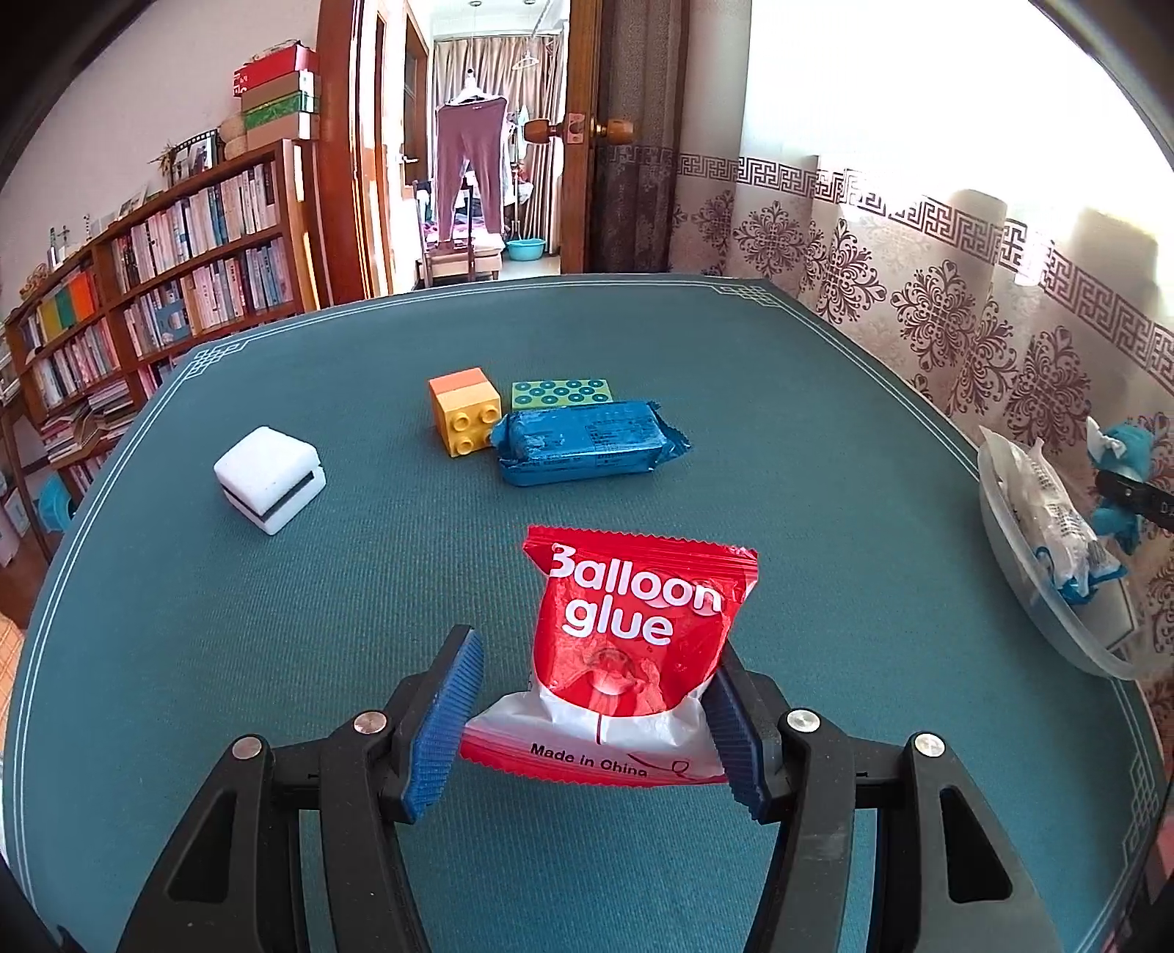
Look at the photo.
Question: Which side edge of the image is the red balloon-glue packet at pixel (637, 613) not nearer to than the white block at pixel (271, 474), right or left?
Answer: left

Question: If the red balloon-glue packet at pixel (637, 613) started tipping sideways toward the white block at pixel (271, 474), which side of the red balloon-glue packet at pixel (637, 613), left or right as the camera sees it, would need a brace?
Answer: left

